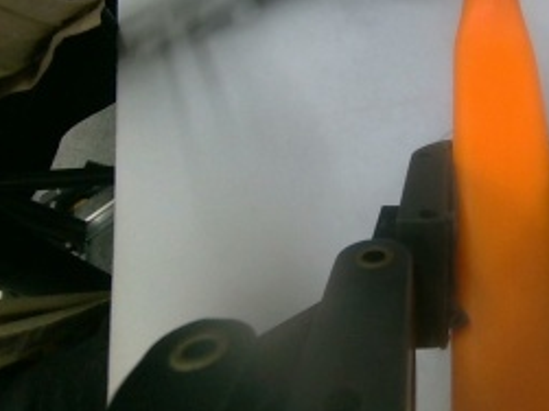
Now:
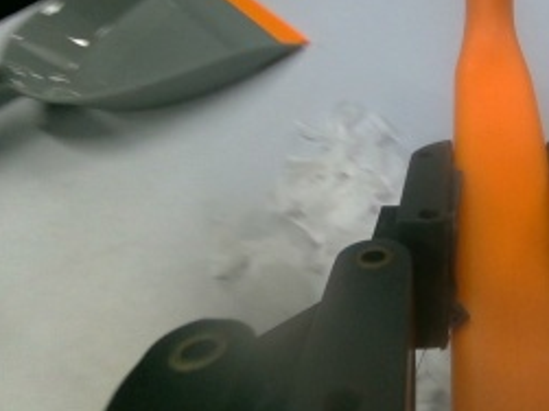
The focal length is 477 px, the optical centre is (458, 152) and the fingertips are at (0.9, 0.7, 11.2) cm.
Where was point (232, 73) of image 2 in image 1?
out of view
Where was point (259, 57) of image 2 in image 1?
out of view
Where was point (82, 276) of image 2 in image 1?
[380, 122]
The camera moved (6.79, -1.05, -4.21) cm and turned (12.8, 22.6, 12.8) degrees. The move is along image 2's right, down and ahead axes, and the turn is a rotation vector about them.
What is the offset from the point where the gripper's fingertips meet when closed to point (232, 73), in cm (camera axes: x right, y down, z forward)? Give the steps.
Same point in image 1: out of view, so can't triangulate
Depth by eye ≈ 29.2 cm
Right of the camera = (x - centre x) × depth / focal length = (232 - 458) × 29.2 / 477 = -13.8 cm
Down from the camera = (y - centre y) × depth / focal length = (73 - 152) × 29.2 / 477 = -4.8 cm
Offset = (right, down, depth) - fingertips = (-13.8, -4.8, 29.2) - (0.9, 0.7, 11.2) = (-14.7, -5.5, 18.0) cm
Would closing now pinch that exact spot? no
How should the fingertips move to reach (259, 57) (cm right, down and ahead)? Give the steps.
Same point in image 1: out of view, so can't triangulate
Depth by eye ≈ 29.6 cm
Right of the camera = (x - centre x) × depth / focal length = (259 - 458) × 29.6 / 477 = -12.3 cm
Down from the camera = (y - centre y) × depth / focal length = (57 - 152) × 29.6 / 477 = -5.9 cm
Offset = (right, down, depth) - fingertips = (-12.3, -5.9, 29.6) - (0.9, 0.7, 11.2) = (-13.2, -6.6, 18.4) cm
Would closing now pinch that exact spot? no
